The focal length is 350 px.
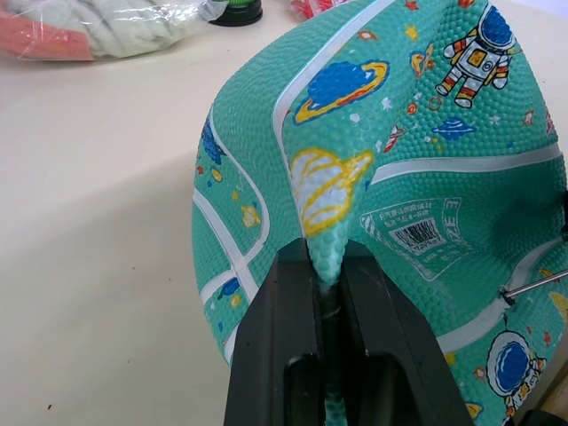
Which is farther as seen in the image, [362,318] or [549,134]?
[549,134]

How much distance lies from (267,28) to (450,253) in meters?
0.404

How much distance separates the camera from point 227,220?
13.6 cm

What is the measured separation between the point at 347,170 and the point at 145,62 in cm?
37.5

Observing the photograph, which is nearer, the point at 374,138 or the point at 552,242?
the point at 374,138

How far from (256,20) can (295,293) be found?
1.538ft

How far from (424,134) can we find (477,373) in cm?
9.3

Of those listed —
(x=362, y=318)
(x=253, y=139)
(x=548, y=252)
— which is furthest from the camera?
(x=548, y=252)

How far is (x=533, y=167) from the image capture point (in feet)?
0.481

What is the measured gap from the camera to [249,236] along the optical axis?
12.6cm

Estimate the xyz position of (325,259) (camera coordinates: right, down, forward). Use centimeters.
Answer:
(0.8, 1.0, 7.3)

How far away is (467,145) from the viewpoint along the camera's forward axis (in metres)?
0.147

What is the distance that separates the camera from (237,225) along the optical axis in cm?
13.1

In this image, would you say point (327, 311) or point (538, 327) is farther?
point (538, 327)

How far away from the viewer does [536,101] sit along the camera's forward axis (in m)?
0.144

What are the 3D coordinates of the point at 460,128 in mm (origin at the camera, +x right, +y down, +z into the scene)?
(73, -35, 145)

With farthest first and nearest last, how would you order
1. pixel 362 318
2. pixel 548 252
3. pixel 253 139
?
pixel 548 252 > pixel 253 139 > pixel 362 318

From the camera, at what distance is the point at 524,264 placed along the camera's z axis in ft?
0.463

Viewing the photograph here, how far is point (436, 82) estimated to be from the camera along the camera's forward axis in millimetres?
140

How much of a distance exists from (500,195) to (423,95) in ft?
0.186

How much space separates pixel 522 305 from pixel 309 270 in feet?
0.328

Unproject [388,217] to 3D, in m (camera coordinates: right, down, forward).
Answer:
(0.049, 0.002, 0.167)

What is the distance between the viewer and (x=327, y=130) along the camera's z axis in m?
0.081
